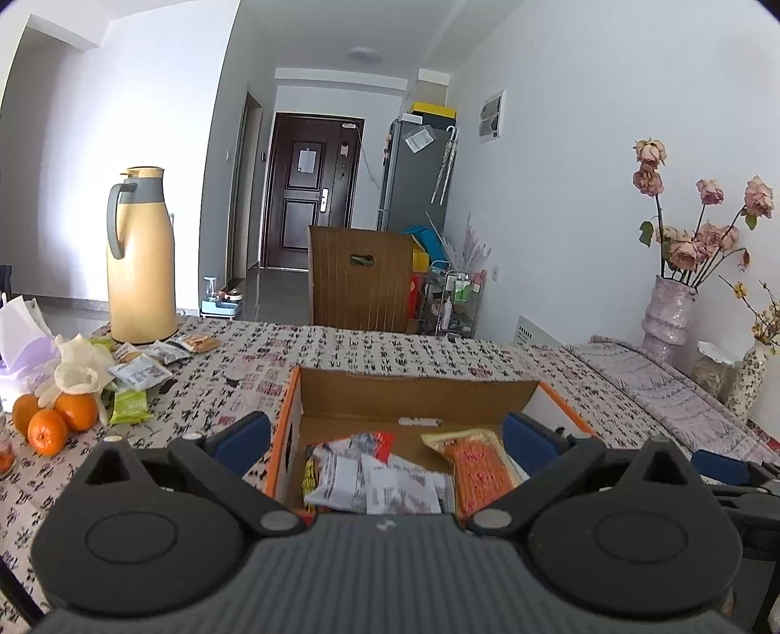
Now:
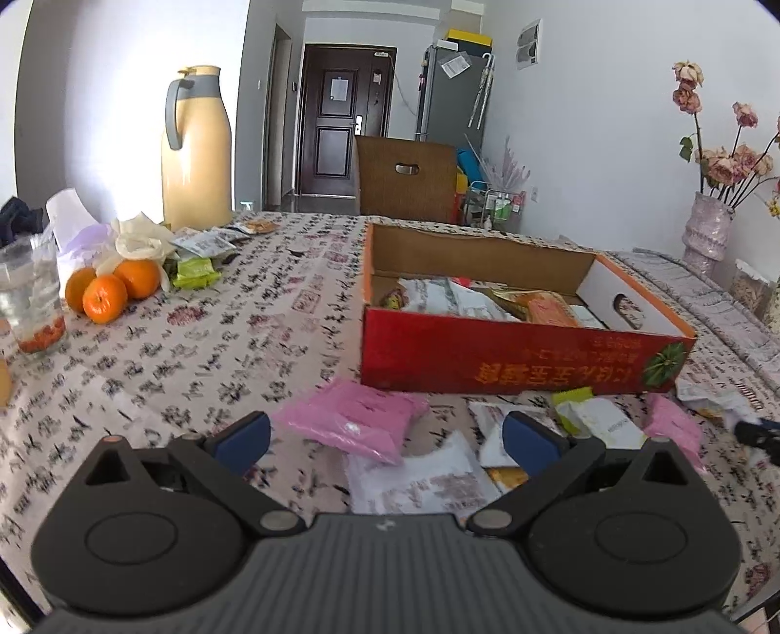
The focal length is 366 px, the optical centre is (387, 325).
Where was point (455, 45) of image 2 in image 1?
[419, 118]
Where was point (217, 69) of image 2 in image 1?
[160, 171]
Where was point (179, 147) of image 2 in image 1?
[121, 256]
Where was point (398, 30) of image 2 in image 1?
[366, 101]
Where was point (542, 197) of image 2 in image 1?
[503, 277]
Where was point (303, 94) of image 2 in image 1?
[272, 164]
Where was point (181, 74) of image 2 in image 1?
[124, 177]
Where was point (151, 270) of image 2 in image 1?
[89, 404]
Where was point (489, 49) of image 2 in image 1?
[453, 122]
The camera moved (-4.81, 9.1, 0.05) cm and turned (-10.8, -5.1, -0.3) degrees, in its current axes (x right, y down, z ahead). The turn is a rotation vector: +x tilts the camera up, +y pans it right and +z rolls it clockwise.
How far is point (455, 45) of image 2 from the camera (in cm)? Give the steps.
In image 1: (419, 118)
Lens distortion: too large to triangulate
Depth ≈ 239.6 cm
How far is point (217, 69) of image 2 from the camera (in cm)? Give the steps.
In image 1: (160, 171)
Lens distortion: too large to triangulate
Depth ≈ 48.6 cm
